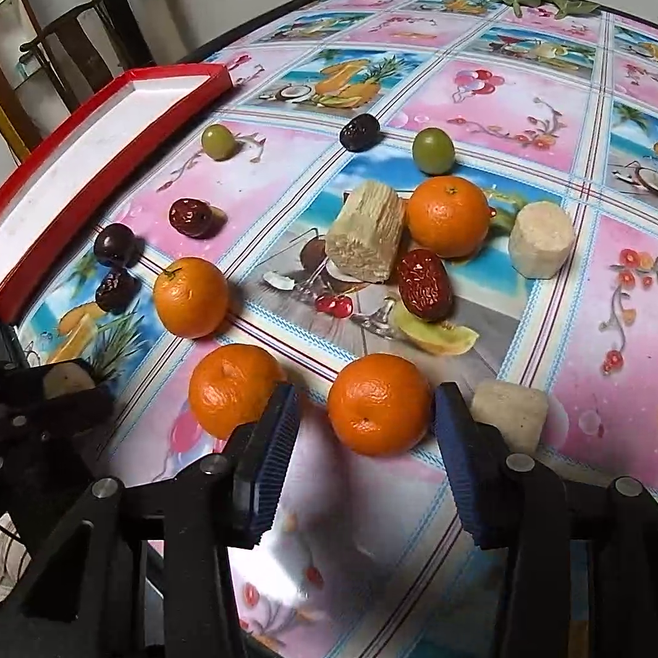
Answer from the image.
[INFO] the orange at pixel (377, 407) - width: 32 mm
[INFO] the orange at pixel (377, 407) camera distance: 108 mm
